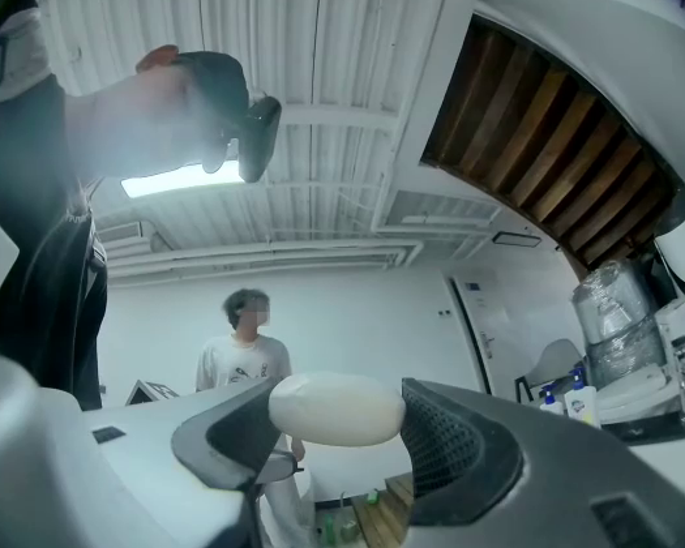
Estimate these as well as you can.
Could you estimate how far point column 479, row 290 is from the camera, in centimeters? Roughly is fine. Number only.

249

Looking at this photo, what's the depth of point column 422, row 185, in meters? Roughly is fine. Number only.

1.71

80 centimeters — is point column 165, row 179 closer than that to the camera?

Nope.

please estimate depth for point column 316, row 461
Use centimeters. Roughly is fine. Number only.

134

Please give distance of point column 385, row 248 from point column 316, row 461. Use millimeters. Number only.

2328

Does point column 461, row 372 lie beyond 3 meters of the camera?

Nope.

